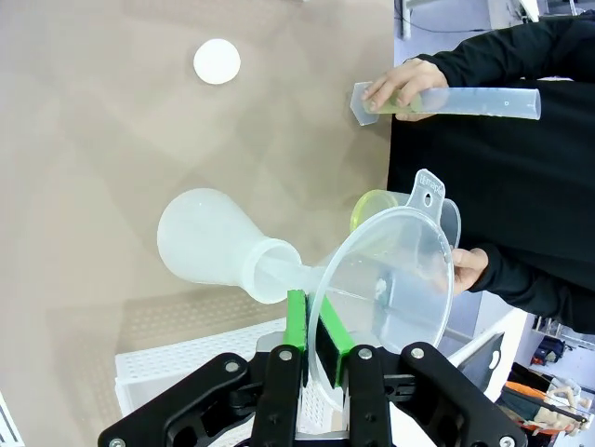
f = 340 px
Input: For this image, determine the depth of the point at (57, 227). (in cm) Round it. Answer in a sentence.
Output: The estimated depth of the point at (57, 227) from the camera is 27 centimetres.
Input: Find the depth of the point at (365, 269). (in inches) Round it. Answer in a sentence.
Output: The depth of the point at (365, 269) is 7 inches.
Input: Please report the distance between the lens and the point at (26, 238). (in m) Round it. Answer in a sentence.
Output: The point at (26, 238) has a depth from the camera of 0.25 metres.
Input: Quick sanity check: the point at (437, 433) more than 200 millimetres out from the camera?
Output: No.
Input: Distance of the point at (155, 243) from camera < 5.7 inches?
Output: No.
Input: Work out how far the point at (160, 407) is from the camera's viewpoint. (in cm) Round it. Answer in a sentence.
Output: The distance between the lens and the point at (160, 407) is 8 centimetres.
